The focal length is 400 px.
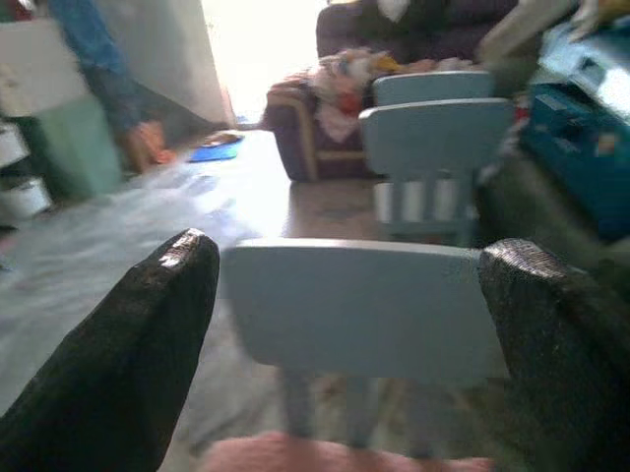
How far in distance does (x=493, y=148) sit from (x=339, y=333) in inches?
29.88

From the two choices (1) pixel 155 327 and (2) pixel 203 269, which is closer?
(1) pixel 155 327

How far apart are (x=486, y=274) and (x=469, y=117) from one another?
3.314 feet

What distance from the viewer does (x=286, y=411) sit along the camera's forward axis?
618 millimetres

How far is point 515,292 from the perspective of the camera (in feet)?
0.276

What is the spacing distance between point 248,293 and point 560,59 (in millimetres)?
984

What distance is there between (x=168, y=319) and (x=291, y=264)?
453 millimetres

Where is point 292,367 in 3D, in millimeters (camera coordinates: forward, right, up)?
(582, -32, -202)

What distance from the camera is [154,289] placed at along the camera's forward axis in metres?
0.070

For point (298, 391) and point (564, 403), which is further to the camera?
point (298, 391)

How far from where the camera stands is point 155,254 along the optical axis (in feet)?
0.271

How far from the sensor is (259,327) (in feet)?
1.867

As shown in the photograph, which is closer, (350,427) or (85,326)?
(85,326)

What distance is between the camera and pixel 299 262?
1.703ft

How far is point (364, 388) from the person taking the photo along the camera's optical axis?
0.577 meters

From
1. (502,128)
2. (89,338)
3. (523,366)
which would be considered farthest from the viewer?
(502,128)

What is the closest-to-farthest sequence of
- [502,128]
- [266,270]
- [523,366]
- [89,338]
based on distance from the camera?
1. [89,338]
2. [523,366]
3. [266,270]
4. [502,128]

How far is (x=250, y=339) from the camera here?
1.909 feet

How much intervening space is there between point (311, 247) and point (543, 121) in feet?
2.816

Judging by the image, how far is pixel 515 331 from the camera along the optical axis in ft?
0.276

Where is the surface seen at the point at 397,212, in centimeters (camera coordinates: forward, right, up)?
(121.0, 24.8, 4.9)

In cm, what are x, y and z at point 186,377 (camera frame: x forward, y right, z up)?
(7.9, -2.6, -3.0)

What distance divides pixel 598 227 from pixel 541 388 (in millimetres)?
887
